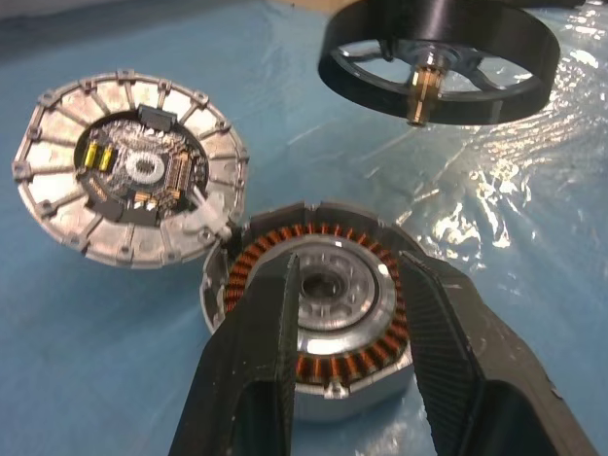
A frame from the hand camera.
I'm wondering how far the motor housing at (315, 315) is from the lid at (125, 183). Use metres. It's about 0.095 metres.
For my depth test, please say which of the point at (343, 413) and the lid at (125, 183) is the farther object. I think the lid at (125, 183).
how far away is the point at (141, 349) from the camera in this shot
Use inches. It's 6.6 inches away.
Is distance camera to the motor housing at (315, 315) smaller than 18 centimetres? Yes.
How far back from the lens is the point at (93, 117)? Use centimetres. 16.0 centimetres or so.
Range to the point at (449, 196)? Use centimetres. About 25.4 centimetres.
